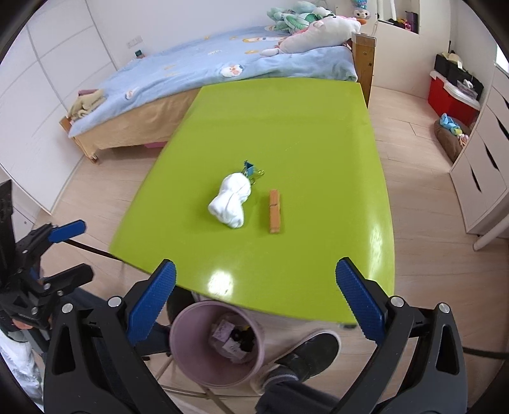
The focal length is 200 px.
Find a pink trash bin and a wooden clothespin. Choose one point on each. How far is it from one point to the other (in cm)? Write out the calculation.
Pink trash bin: pixel (200, 362), depth ≈ 35.7 cm
Wooden clothespin: pixel (274, 209), depth ≈ 25.0 cm
Difference in the image plane ≈ 41.5 cm
Depth difference = 35.7 - 25.0 = 10.7 cm
Straight-line distance = √(difference in the image plane² + depth difference²) = √(41.5² + 10.7²) = 42.9 cm
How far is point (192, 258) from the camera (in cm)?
24.7
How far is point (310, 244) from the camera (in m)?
0.230
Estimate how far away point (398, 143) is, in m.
0.779
